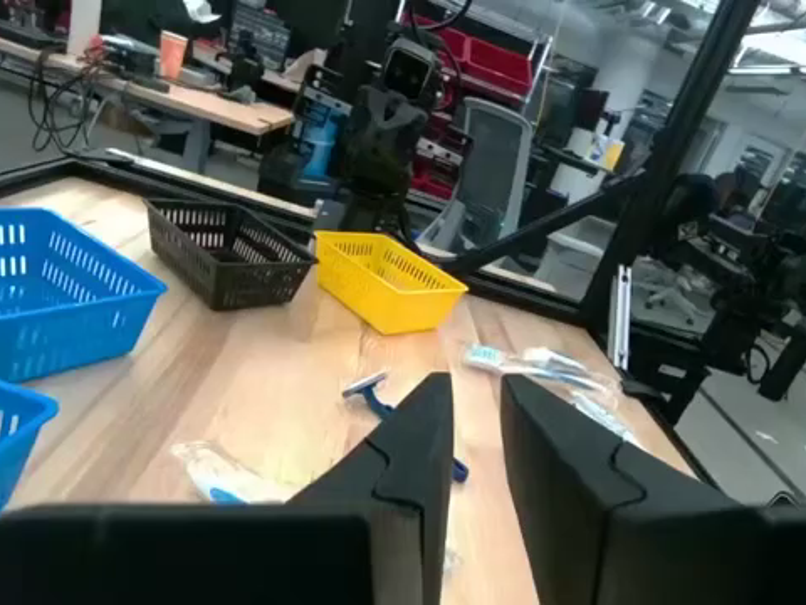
Tell me whether the jaws would still fall short of the small blue bin @ x=27, y=294 once pushed 20 centimetres along their axis.
1: Yes 2: No
-> 1: Yes
The small blue bin @ x=27, y=294 sits on which side of the fingers, left or right?
1: left 2: right
-> 1: left
